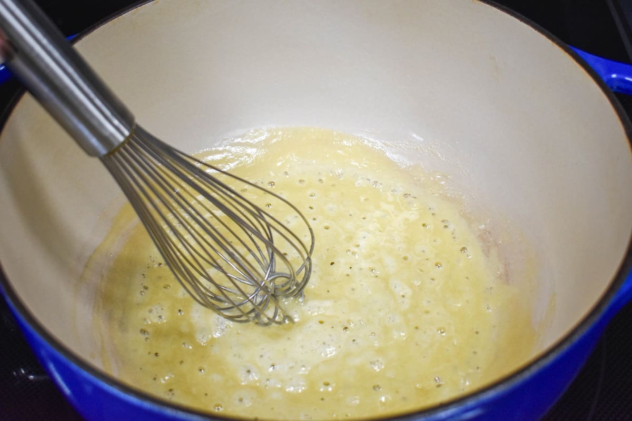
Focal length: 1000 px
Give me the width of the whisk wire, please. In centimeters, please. 5.8 centimeters
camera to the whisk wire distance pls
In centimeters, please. 45.1 centimeters
